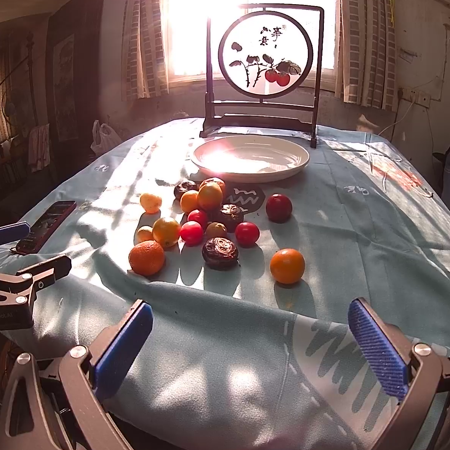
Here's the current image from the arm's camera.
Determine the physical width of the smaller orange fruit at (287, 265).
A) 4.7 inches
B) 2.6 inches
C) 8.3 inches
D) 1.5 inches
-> D
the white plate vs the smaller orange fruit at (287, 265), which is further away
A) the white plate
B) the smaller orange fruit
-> A
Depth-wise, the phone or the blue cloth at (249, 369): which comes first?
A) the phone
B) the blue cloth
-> B
